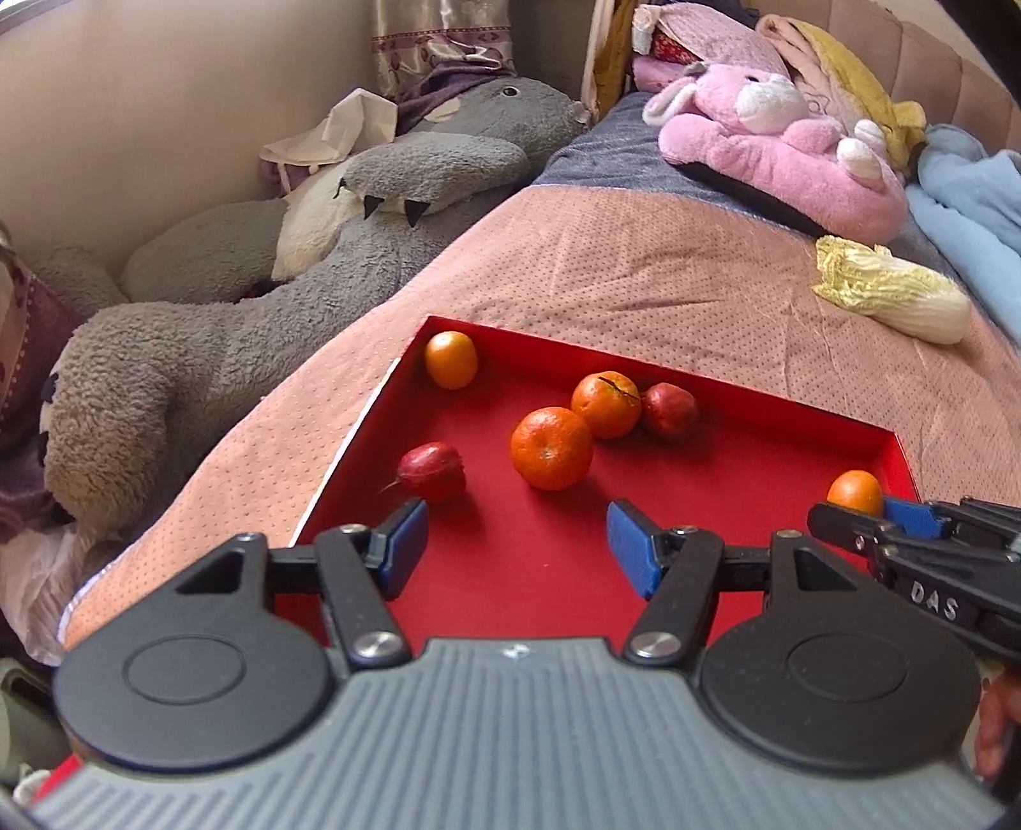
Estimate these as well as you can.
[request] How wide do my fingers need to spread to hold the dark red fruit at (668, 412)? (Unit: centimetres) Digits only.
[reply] 3.3
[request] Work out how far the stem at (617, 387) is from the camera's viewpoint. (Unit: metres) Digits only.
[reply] 0.255
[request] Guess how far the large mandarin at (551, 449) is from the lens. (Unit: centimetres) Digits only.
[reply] 22.1
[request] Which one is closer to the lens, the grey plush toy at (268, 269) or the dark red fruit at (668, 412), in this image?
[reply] dark red fruit
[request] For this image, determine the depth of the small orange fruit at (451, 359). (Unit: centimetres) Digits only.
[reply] 26.8
